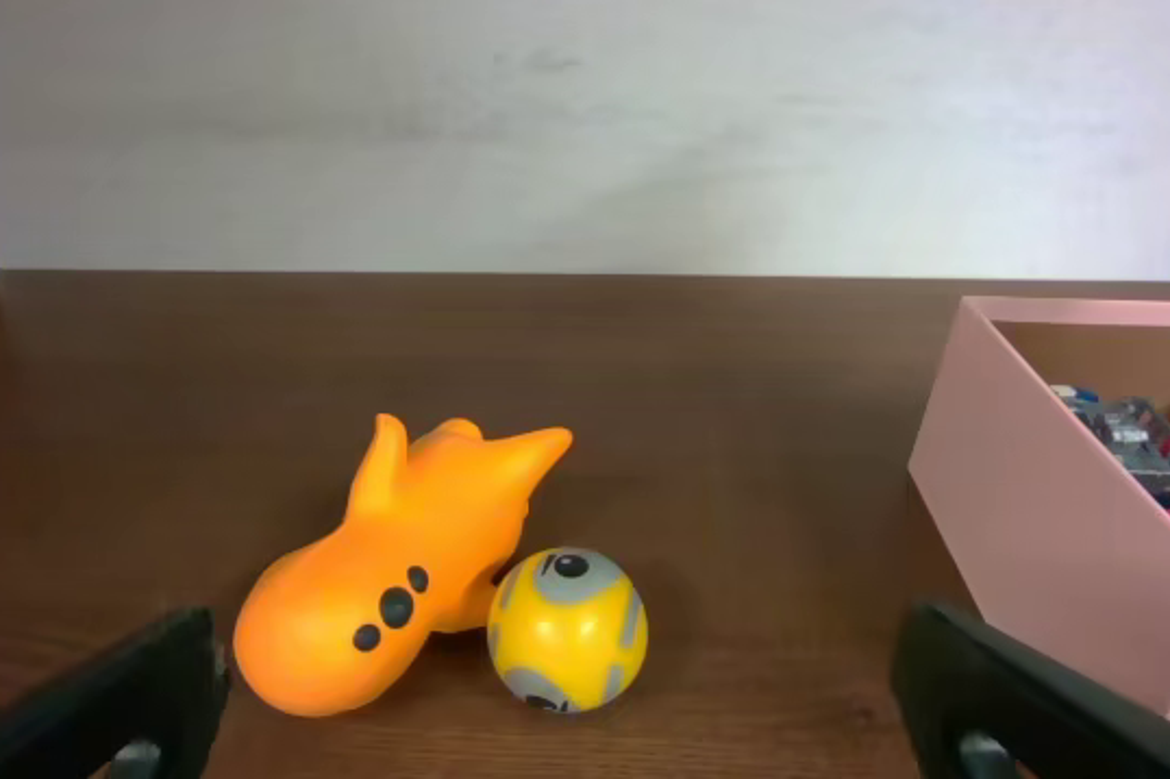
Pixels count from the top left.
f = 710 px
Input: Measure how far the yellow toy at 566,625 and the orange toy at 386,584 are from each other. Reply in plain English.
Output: Somewhere around 6.4 centimetres.
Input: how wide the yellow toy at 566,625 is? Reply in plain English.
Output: Looks like 5.7 centimetres.
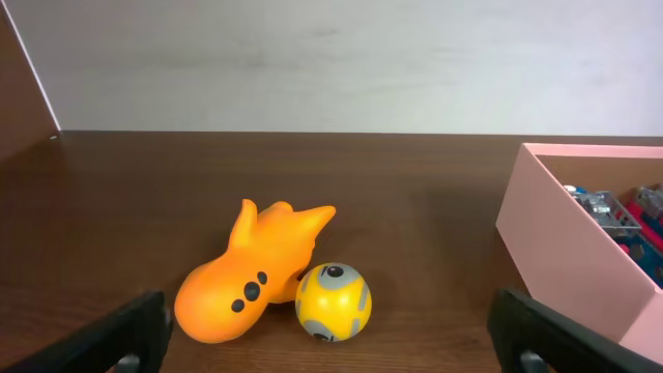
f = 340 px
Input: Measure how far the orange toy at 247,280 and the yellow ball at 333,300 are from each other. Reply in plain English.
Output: Somewhere around 6.6 centimetres.
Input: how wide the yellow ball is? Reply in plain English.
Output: Looks like 5.6 centimetres.
